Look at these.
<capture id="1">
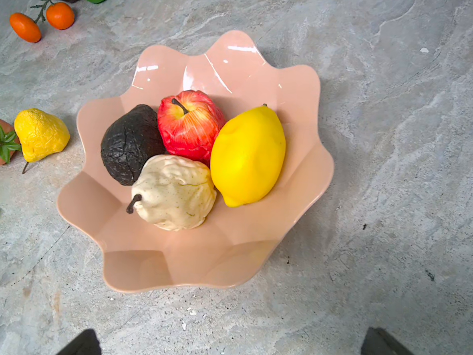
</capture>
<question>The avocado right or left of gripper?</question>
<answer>Left.</answer>
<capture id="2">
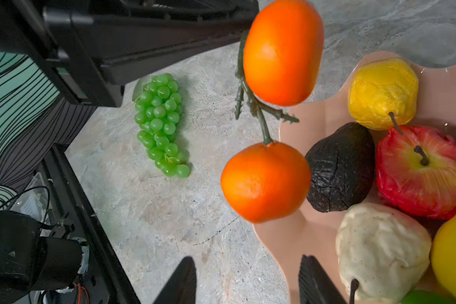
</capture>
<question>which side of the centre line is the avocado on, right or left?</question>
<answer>Right.</answer>
